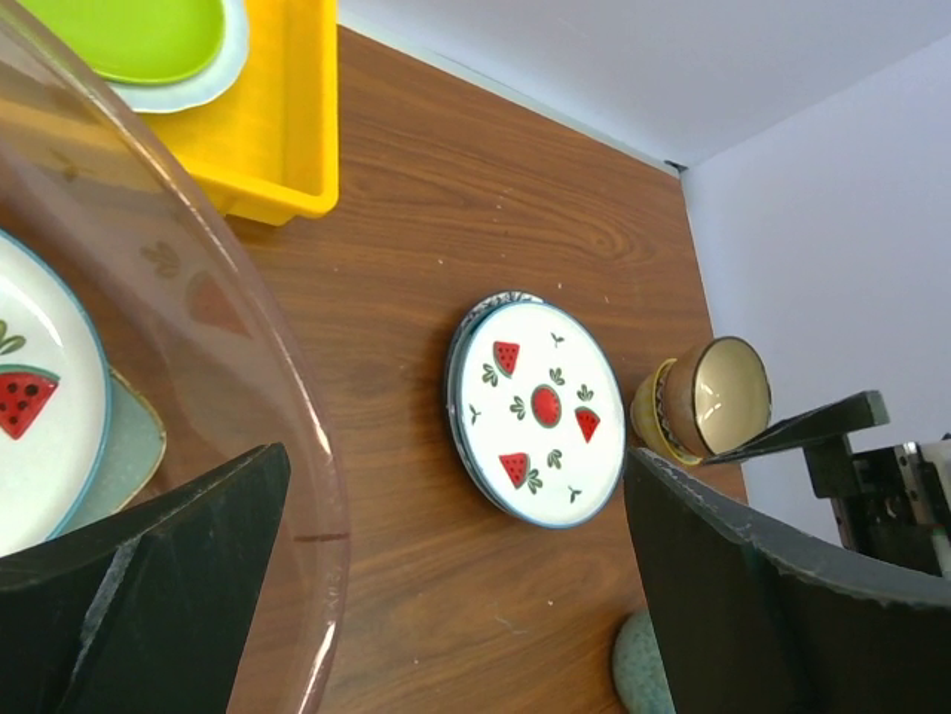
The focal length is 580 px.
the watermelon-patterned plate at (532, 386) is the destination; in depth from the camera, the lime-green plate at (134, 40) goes farther
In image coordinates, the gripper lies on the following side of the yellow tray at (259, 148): right.
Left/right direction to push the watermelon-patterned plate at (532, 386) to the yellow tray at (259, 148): left.
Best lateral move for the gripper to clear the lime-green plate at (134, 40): right.
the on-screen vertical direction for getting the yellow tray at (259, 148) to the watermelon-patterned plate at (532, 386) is down
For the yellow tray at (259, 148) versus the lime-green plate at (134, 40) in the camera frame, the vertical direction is down.
